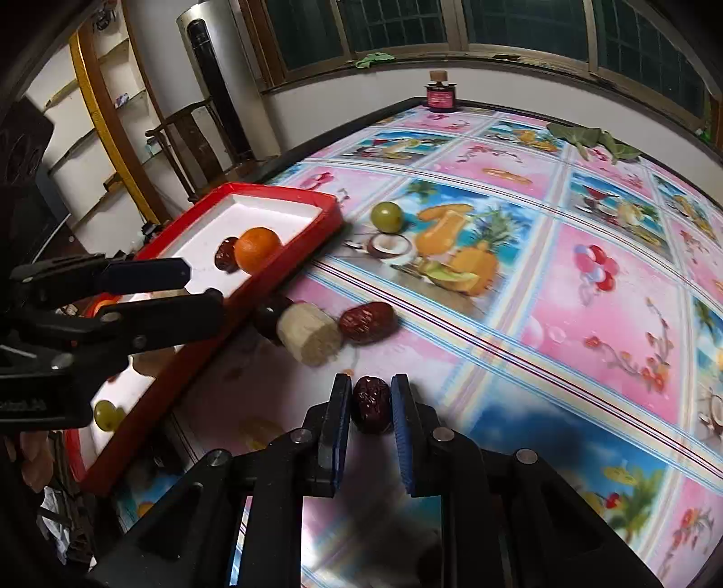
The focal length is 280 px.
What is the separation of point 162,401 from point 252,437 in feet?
0.214

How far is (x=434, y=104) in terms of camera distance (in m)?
0.418

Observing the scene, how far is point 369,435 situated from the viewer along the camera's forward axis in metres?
0.119

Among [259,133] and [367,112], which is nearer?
[367,112]

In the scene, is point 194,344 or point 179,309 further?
point 194,344

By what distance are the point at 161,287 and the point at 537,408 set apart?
0.207 m

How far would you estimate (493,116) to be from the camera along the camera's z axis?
0.382 meters

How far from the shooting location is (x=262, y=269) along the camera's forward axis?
16.1 centimetres

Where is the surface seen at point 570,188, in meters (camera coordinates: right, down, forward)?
(0.208, -0.127, 0.210)

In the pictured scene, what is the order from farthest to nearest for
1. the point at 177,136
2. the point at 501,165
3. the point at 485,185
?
the point at 177,136
the point at 501,165
the point at 485,185

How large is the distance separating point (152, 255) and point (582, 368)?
40.1cm

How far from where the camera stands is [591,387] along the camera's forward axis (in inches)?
4.13

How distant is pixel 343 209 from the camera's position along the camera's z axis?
9.53 inches

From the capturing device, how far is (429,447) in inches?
2.94

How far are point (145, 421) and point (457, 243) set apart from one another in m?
0.239

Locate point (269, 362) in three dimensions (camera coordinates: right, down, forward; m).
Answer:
(-0.058, 0.030, 0.154)

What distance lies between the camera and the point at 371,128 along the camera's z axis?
1.334ft

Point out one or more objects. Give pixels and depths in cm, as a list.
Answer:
- wrinkled red date [372,403]: 11.2 cm
- counter [519,326]: 13.7 cm
- red tray [288,266]: 17.9 cm
- green grape [387,218]: 19.5 cm
